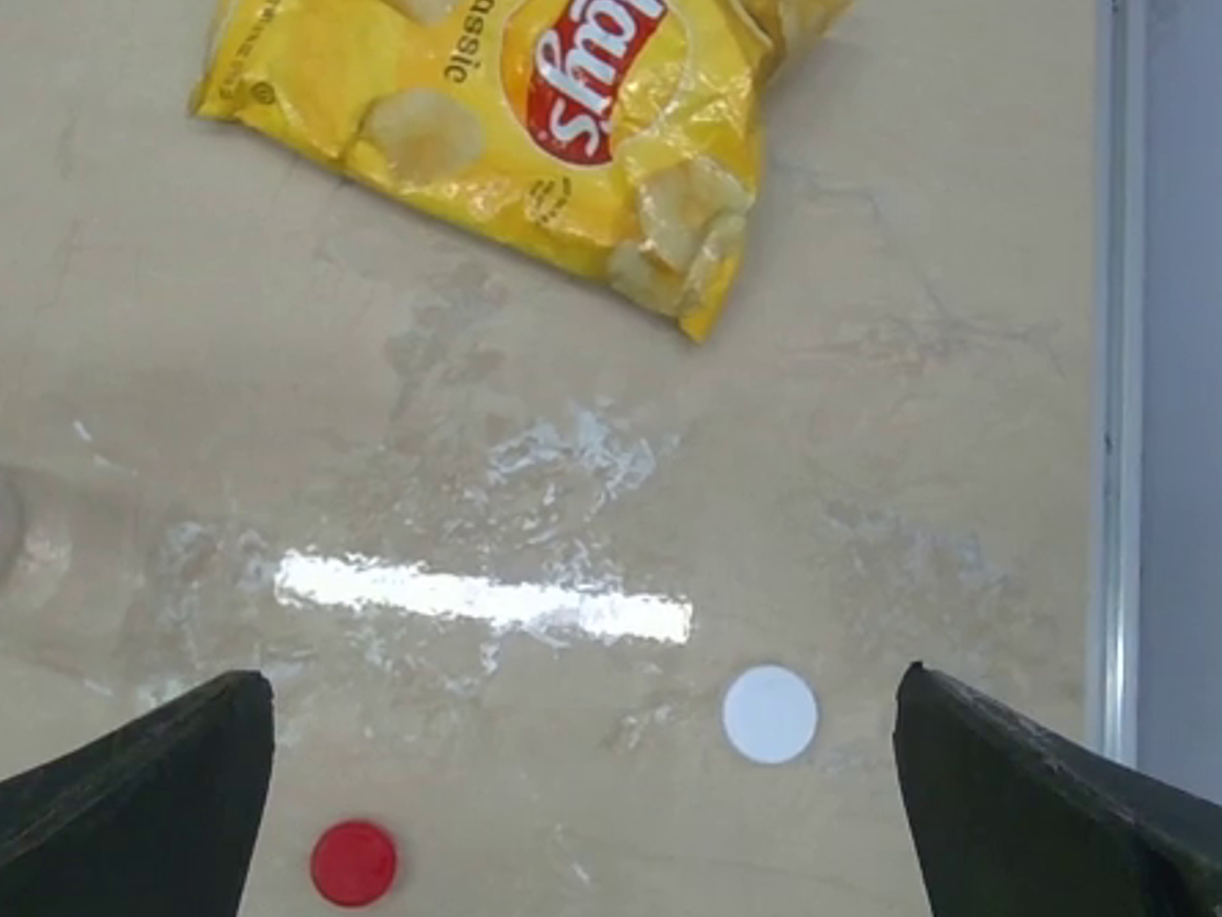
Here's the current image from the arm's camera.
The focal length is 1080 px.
> If the camera wanted to lean toward the red cap located at (358, 852), which way would it lean, left or right? Answer in JSON.
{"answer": "left"}
> If I flick the red cap located at (358, 852) sideways toward whichever left-or-right border of the image is farthest, does it go left or right? Answer in JSON.
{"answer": "right"}
